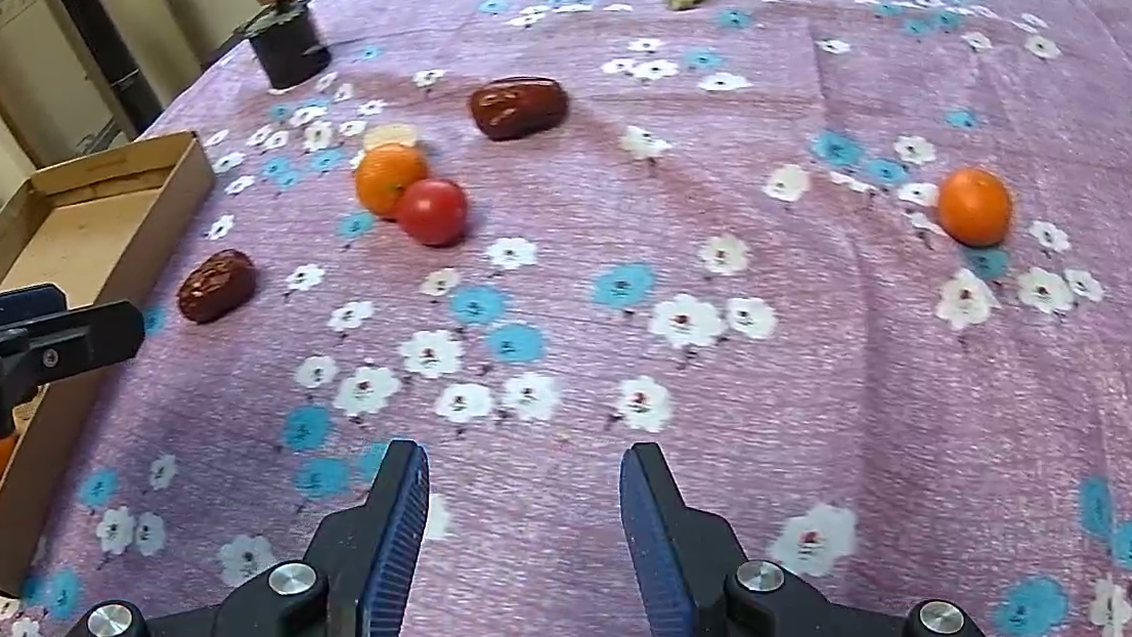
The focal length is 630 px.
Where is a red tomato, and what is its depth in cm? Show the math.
Position in the image: (431, 213)
Endpoints: (395, 213), (467, 213)
Apparent size = 467 - 395 = 72 px
Real size ≈ 3.3 cm
Distance from the camera = focal length × real size / apparent size = 630 × 3.3 / 72 = 28.9 cm
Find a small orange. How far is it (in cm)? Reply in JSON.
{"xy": [976, 208], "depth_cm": 19.6}
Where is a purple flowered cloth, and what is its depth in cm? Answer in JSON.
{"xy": [852, 453], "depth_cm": 16.6}
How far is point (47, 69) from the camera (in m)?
1.639
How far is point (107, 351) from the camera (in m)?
0.160
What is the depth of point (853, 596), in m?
0.139
